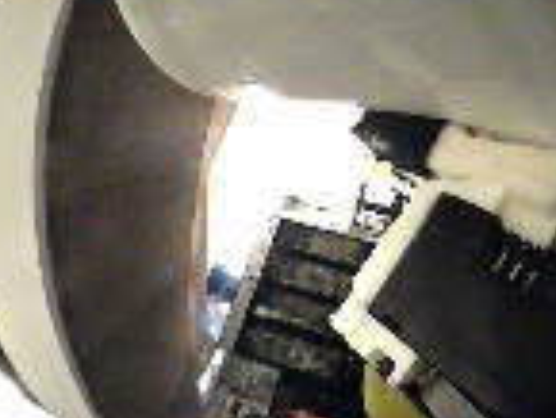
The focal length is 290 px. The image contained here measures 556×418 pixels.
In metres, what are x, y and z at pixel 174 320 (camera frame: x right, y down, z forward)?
(-1.073, 1.100, 2.735)

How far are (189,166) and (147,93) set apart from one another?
2.567 feet

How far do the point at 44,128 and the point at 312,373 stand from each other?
3.409 metres

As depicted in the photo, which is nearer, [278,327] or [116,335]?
[116,335]

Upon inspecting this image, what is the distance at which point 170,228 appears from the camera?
2405 millimetres

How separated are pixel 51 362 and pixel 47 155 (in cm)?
156.6

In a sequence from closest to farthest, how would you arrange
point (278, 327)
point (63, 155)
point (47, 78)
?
point (47, 78), point (63, 155), point (278, 327)

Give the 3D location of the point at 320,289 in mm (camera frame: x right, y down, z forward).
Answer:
(528, 988, 3504)

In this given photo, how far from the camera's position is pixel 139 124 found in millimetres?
1795

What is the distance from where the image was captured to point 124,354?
2.063 meters

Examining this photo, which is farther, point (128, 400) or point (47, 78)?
point (128, 400)

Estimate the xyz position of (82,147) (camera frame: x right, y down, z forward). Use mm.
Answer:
(-1049, -376, 1426)

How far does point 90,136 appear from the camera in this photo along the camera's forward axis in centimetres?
145.2

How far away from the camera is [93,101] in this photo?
141.0 centimetres

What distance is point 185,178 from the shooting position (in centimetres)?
243.7

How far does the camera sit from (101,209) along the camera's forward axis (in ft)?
5.433

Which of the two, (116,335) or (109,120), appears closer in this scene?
(109,120)

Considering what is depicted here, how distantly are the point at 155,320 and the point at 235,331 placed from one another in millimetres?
1011

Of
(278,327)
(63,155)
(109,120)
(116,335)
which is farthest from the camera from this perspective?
(278,327)

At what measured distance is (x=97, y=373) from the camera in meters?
1.778

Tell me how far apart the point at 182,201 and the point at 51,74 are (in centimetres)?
149.7

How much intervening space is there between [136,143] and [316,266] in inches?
100.47

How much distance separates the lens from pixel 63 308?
57.61 inches
